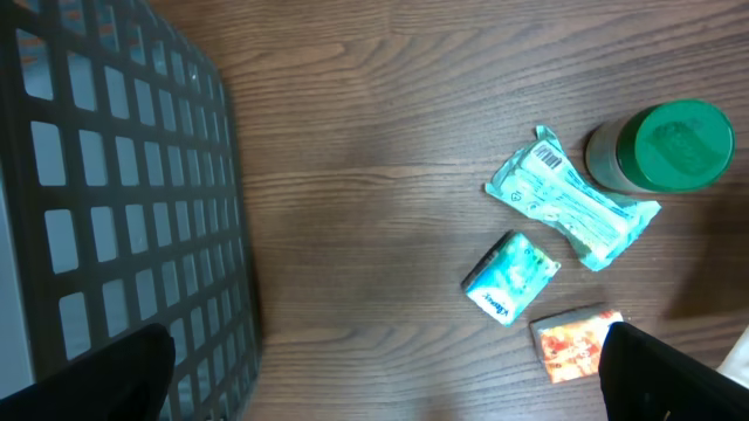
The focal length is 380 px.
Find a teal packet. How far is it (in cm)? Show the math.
Position in the image: (602, 220)
Opposite edges: (513, 154), (631, 241)
Apparent span = √((631 − 513)² + (241 − 154)²) = 147 px
Actual span ≈ 12.3 cm
Depth = focal length × actual span ÷ apparent span = 380 × 12.3 ÷ 147 = 31.8 cm
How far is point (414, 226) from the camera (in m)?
0.375
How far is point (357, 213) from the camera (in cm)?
38.1
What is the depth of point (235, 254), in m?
0.337
